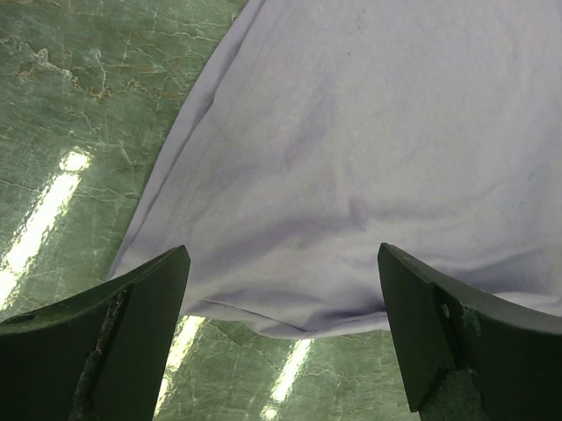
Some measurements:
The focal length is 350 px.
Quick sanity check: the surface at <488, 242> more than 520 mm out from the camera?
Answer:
no
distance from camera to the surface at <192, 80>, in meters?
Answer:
about 0.215 m
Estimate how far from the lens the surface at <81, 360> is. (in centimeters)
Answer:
about 7.2 cm
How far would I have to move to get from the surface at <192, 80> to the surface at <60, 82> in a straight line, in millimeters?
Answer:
about 72 mm
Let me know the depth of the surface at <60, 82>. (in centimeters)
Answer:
about 18.5 cm
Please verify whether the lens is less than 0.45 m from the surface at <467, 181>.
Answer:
yes
